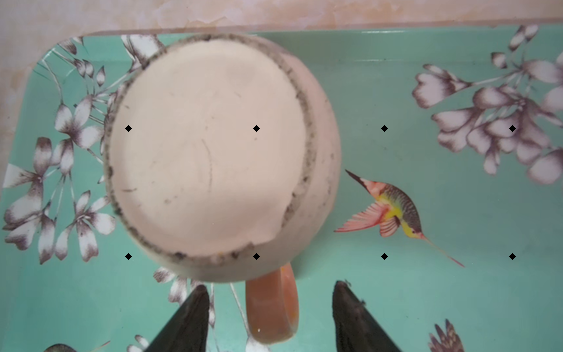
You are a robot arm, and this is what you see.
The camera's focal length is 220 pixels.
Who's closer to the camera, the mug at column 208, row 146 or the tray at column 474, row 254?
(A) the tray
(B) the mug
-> (B) the mug
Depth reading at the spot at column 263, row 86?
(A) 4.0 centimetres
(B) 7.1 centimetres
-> (B) 7.1 centimetres
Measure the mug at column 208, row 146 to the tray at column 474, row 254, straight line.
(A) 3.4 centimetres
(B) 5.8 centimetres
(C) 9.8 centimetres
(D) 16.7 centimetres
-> (D) 16.7 centimetres
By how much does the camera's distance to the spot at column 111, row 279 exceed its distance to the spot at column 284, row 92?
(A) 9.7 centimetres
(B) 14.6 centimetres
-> (A) 9.7 centimetres
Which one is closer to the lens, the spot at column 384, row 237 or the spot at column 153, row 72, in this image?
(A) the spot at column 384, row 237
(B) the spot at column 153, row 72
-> (B) the spot at column 153, row 72
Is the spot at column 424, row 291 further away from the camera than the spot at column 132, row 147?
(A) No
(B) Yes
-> (B) Yes
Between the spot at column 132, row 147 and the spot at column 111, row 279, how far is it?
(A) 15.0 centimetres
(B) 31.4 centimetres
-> (A) 15.0 centimetres
